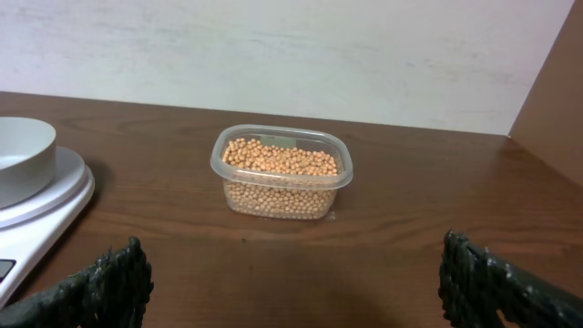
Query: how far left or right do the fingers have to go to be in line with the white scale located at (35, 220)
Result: 240 mm left to line up with the white scale located at (35, 220).
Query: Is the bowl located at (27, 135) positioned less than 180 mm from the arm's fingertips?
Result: No
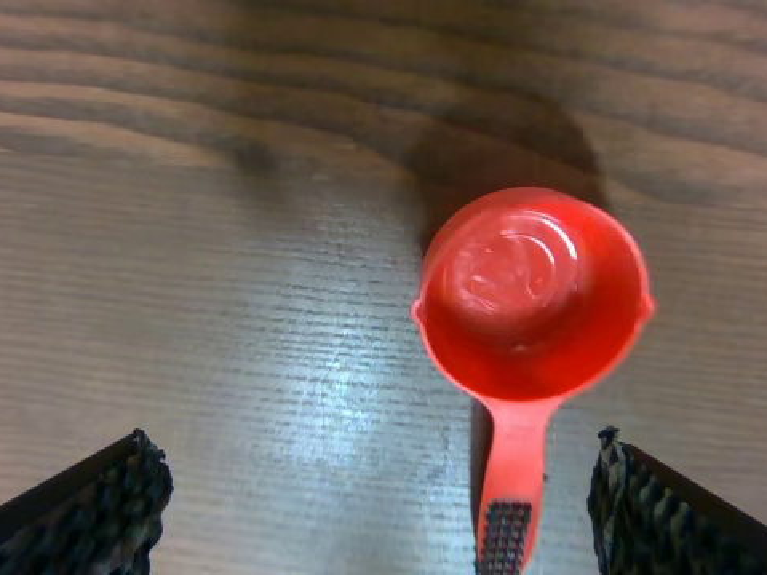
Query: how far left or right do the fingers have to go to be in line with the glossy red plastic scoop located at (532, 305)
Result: 51 mm right to line up with the glossy red plastic scoop located at (532, 305).
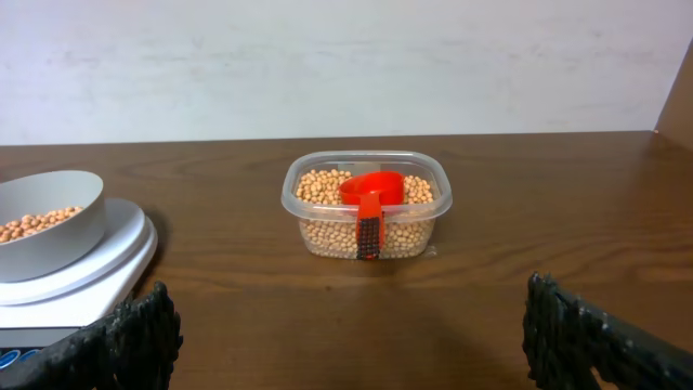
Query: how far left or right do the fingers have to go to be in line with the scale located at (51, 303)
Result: 236 mm left to line up with the scale located at (51, 303).
